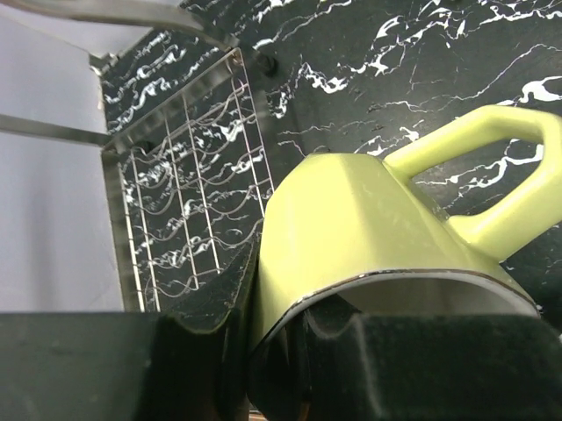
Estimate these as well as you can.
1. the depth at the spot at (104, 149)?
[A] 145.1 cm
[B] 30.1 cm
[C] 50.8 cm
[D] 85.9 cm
[C]
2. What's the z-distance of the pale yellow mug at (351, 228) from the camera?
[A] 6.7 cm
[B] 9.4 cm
[B]
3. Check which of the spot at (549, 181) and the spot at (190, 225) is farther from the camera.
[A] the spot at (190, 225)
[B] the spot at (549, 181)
[A]
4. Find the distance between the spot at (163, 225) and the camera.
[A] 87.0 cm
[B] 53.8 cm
[B]
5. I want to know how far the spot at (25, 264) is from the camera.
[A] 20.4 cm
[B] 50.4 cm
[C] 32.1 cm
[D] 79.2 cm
[B]
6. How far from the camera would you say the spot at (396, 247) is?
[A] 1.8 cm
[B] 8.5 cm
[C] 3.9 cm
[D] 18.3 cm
[B]
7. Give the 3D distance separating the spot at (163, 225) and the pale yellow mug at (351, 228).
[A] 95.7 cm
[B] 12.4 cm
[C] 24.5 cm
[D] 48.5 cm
[D]
